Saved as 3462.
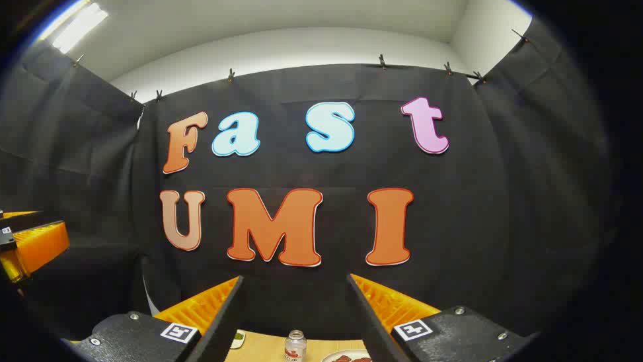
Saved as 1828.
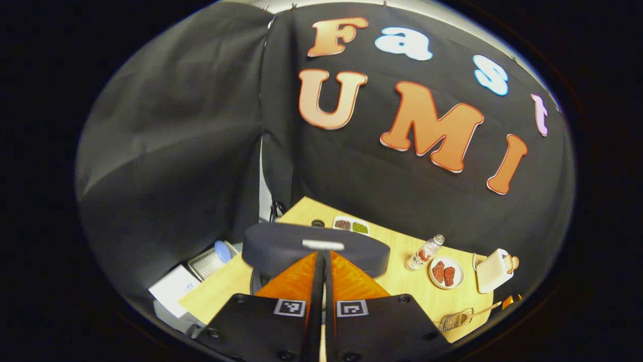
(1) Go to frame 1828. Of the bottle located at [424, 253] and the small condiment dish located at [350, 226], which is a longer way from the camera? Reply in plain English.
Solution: Of the bottle located at [424, 253] and the small condiment dish located at [350, 226], the more remote from the camera is the small condiment dish.
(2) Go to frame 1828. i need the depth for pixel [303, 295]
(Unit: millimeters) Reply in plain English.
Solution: The distance from the camera to pixel [303, 295] is 74 millimetres.
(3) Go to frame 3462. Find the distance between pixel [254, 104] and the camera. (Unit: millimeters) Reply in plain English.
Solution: The camera is separated from pixel [254, 104] by 804 millimetres.
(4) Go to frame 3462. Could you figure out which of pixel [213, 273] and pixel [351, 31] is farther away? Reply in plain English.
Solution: For pixel [213, 273] versus pixel [351, 31], the deeper object is pixel [351, 31].
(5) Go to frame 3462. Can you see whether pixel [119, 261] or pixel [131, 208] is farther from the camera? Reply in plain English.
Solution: Of pixel [119, 261] and pixel [131, 208], the more distant from the viewpoint is pixel [131, 208].
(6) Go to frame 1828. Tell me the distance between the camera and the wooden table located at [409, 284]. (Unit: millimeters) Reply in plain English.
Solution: The camera is separated from the wooden table located at [409, 284] by 405 millimetres.
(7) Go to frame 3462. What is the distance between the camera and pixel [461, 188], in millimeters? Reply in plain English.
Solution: The estimated depth of pixel [461, 188] from the camera is 680 millimetres.
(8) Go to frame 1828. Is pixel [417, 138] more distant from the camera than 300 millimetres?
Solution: Yes
